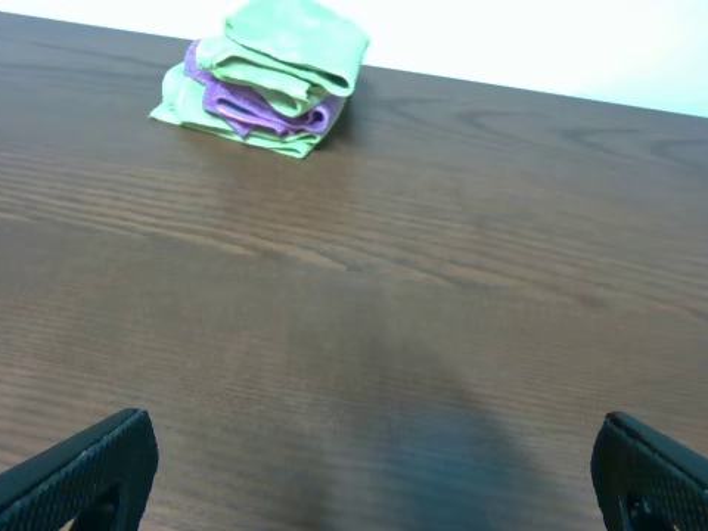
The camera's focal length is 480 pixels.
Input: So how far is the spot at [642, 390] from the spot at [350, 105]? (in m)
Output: approximately 0.372 m
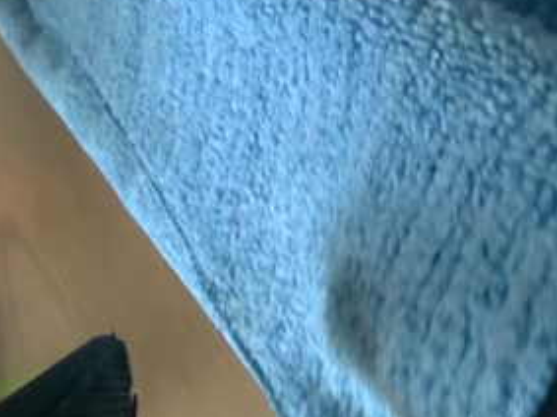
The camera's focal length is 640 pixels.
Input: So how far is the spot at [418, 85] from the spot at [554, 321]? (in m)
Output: approximately 0.037 m
